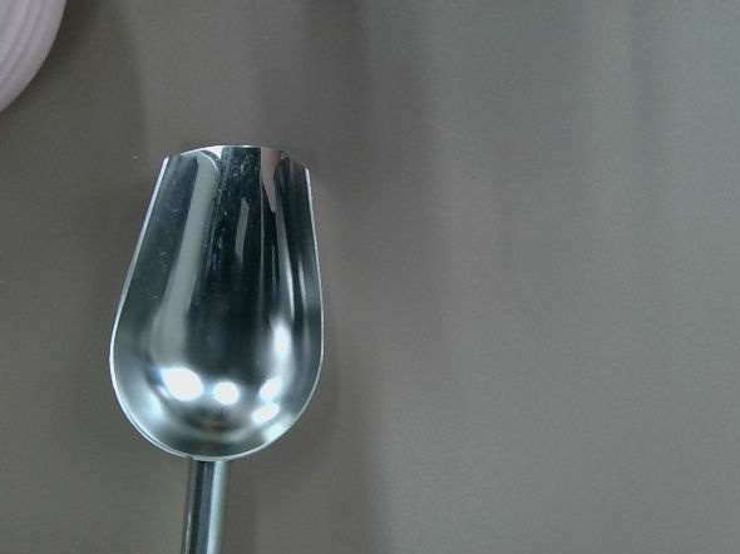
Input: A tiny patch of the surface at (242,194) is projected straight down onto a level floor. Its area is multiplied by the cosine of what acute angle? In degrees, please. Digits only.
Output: 14
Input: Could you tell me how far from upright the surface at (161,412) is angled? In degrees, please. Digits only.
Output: 53
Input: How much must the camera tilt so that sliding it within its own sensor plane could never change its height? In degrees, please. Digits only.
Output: 5
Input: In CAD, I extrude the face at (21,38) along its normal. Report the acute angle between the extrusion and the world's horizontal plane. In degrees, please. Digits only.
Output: 16
